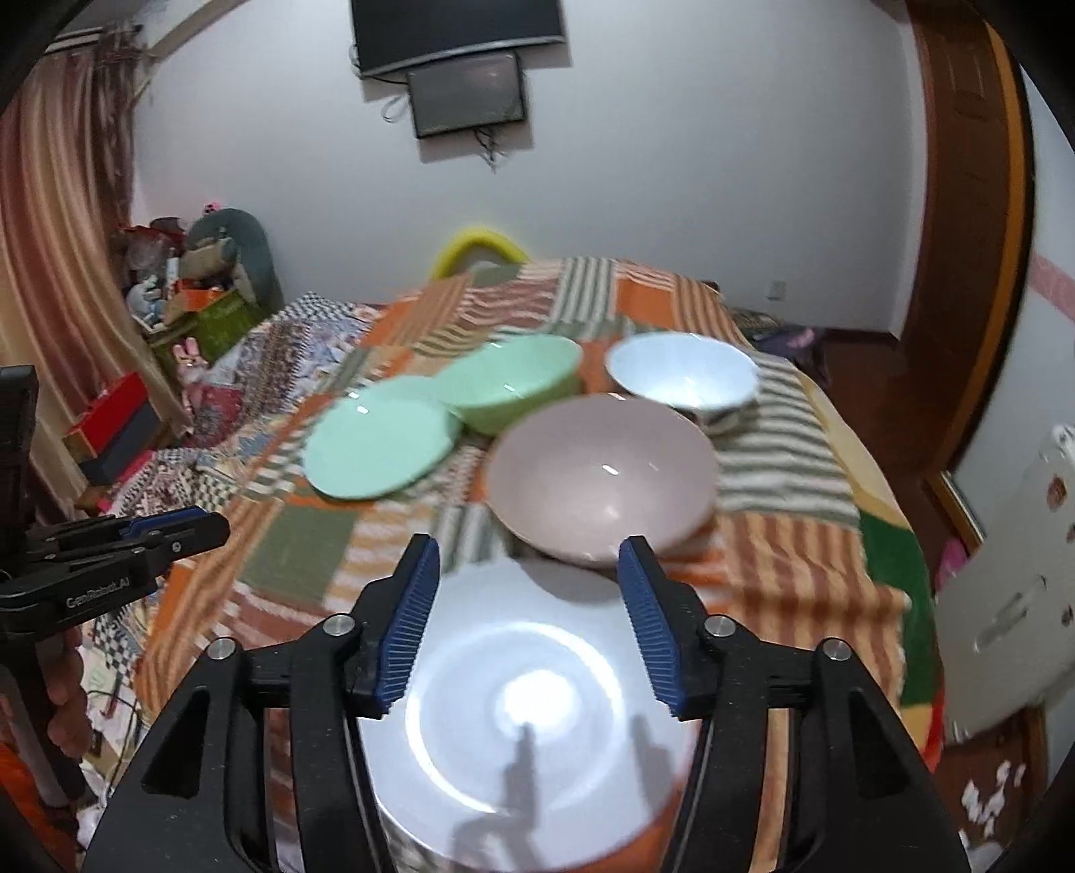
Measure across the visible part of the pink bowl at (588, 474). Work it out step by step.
Physical size ≈ 15.5 cm
Opposite edges: (486, 480), (715, 480)
Size in the image = 715 - 486 = 229 px
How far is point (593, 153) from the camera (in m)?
1.22
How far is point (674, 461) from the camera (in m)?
0.29
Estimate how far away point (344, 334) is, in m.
0.89
